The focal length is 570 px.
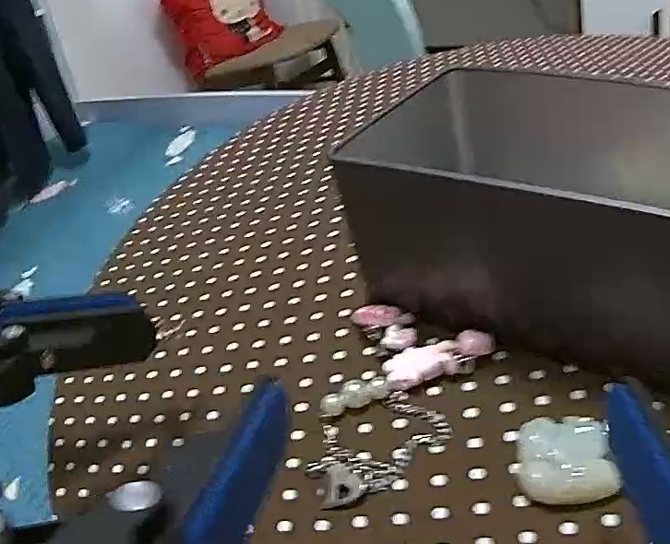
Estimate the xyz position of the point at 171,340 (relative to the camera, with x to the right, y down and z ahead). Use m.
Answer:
(-0.074, 0.031, 0.247)

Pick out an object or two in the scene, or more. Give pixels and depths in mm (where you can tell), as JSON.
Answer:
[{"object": "open grey tin box", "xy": [558, 231], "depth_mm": 151}, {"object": "silver heart chain", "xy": [347, 480]}, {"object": "pale green pendant", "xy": [568, 462], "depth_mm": 145}]

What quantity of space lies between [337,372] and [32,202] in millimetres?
1243

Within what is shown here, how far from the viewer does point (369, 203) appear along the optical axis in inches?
7.67

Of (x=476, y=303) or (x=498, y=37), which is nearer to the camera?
(x=476, y=303)

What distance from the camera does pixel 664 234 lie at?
0.129 meters

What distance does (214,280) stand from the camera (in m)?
0.278

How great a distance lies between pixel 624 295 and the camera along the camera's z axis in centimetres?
14.9

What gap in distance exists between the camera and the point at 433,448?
0.570 feet

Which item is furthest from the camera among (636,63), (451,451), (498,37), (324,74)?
(498,37)

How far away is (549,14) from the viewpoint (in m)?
1.988

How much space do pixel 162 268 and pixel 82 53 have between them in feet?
5.138

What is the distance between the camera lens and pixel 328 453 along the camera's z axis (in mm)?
181

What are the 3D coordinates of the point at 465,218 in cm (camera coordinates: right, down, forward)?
(4.0, -1.7, 17.1)

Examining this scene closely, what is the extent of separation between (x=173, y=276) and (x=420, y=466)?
0.173 meters

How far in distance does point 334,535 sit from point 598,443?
0.268ft

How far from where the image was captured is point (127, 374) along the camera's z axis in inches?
9.30

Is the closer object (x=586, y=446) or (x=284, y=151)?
(x=586, y=446)
